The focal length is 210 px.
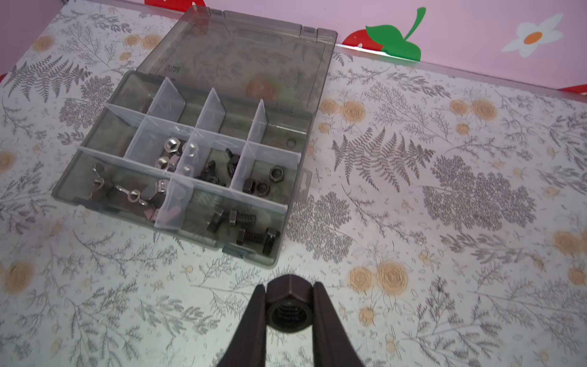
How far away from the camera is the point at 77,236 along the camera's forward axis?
29.2cm

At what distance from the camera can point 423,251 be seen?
0.275 m

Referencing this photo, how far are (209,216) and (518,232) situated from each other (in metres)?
0.426

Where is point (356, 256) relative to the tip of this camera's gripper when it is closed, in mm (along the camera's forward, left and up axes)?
(181, -90, -48)

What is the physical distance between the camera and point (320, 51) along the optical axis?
15.14 inches

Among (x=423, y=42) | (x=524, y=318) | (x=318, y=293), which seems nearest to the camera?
(x=318, y=293)

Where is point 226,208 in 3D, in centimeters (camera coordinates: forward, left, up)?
(28.1, 8.7, -3.9)

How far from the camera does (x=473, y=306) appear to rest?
25.4 centimetres

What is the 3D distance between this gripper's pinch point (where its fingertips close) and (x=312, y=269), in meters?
0.190

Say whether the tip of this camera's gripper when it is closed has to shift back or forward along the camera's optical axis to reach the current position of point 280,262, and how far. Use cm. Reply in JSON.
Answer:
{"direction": "forward", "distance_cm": 18.0}

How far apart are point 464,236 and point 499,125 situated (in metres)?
0.190

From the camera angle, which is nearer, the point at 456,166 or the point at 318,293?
the point at 318,293

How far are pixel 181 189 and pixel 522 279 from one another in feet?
1.482

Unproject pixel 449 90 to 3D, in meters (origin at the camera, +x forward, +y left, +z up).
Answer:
(0.354, -0.274, 0.140)

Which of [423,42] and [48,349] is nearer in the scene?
[48,349]

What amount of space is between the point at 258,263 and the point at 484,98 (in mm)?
438

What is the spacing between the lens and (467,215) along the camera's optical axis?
28.8cm

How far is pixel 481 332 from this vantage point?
246mm

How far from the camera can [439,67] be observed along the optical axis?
1.262 feet

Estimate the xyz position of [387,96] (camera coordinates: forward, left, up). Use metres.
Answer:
(0.353, -0.166, 0.131)

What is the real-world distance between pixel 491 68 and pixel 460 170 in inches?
8.33

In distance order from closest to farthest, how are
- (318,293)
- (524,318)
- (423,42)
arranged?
(318,293)
(524,318)
(423,42)

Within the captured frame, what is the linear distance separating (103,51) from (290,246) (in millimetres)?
495

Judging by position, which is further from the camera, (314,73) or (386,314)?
(314,73)

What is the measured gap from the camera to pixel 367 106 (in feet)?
1.140

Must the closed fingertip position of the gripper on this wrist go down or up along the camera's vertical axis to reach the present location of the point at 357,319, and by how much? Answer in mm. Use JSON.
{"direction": "down", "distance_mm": 112}

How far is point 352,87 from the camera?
0.360 metres
